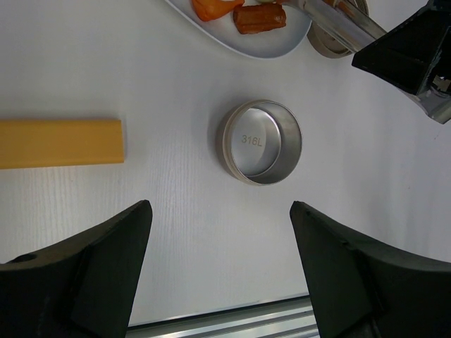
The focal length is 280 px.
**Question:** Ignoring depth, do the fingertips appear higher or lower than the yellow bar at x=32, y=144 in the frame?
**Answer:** The fingertips are lower in the frame.

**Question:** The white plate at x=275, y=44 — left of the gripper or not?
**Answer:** No

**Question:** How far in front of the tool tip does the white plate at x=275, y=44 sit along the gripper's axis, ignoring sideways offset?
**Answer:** 12.0 inches along the approach axis.

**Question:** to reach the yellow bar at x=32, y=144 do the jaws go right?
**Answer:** No

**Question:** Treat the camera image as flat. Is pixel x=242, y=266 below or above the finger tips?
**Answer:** Pixel x=242, y=266 appears below the finger tips in the camera image.

